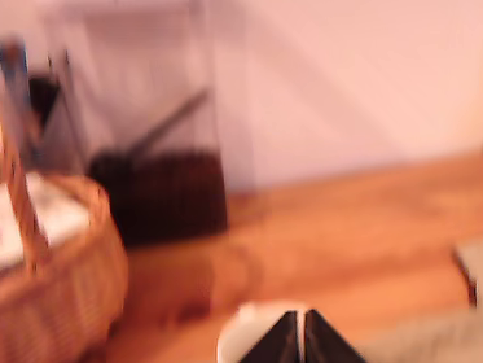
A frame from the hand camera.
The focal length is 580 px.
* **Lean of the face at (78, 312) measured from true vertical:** 0°
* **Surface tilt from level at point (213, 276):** 0°
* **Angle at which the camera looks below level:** 29°
